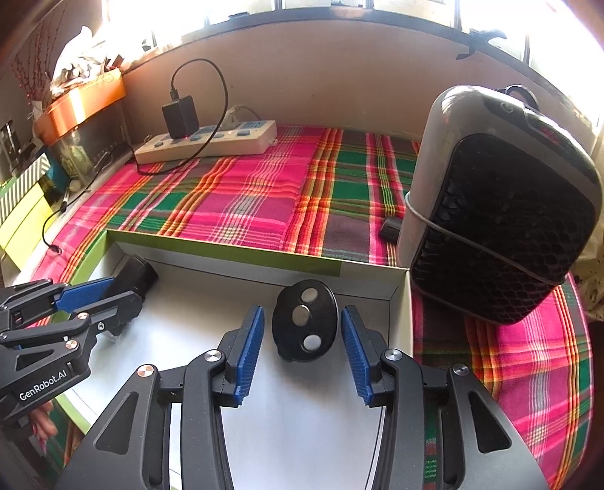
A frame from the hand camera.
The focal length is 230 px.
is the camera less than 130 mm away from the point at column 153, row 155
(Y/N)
N
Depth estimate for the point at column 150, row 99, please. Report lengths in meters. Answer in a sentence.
The point at column 150, row 99 has a depth from the camera of 0.334 m.
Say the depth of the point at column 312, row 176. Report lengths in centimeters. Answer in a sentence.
Along the camera's viewing axis, the point at column 312, row 176 is 24.4 cm out.
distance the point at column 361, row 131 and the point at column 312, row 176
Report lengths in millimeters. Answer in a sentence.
The 3D distance between the point at column 361, row 131 and the point at column 312, row 176 comes to 171 mm.
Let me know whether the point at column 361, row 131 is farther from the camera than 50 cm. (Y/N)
N
